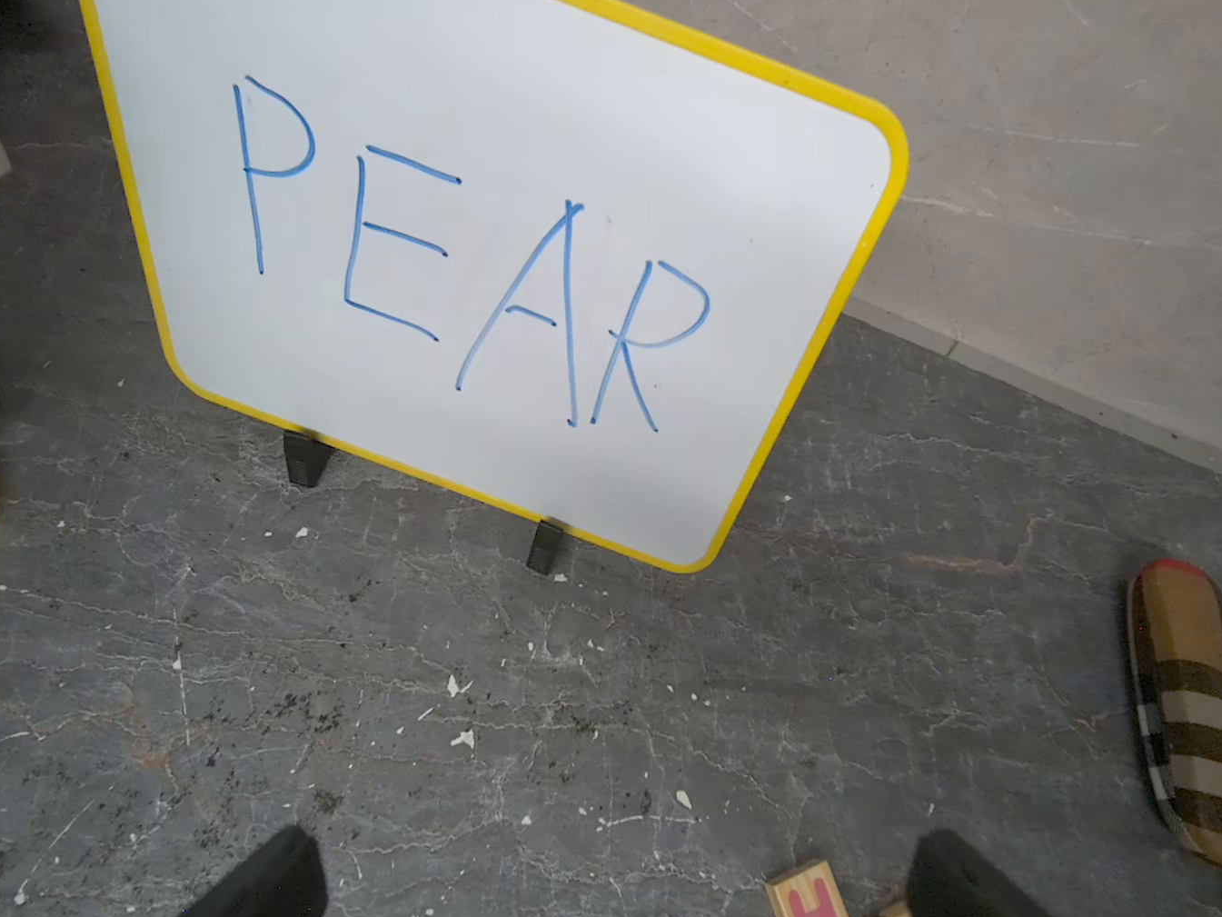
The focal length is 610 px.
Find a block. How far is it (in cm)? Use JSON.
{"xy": [801, 894], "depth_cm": 28.4}
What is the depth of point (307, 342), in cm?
29.1
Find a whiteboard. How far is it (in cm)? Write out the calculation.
Pixel: (505, 224)
Endpoints: (101, 84), (819, 350)
Size in pixels = √((819 − 101)² + (350 − 84)²) = 766 px
True size ≈ 29.7 cm
Depth = focal length × true size / size in pixels = 610 × 29.7 / 766 = 23.7 cm
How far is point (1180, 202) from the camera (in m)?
0.364
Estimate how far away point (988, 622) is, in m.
0.374
